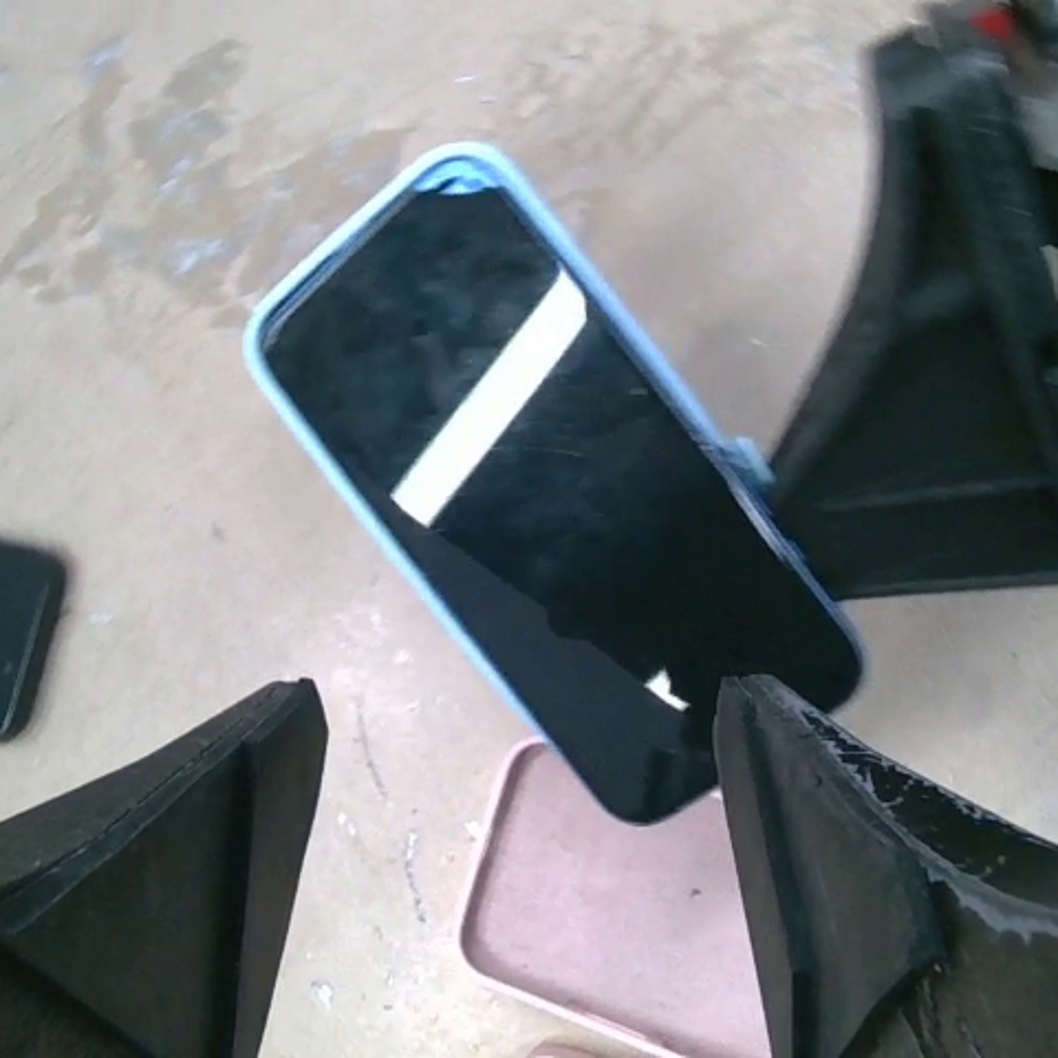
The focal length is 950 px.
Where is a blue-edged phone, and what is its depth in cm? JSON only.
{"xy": [499, 419], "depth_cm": 21.1}
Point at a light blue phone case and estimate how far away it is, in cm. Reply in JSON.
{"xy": [459, 159], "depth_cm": 20.4}
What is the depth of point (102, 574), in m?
0.337
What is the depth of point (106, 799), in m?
0.094
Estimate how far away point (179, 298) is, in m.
0.351
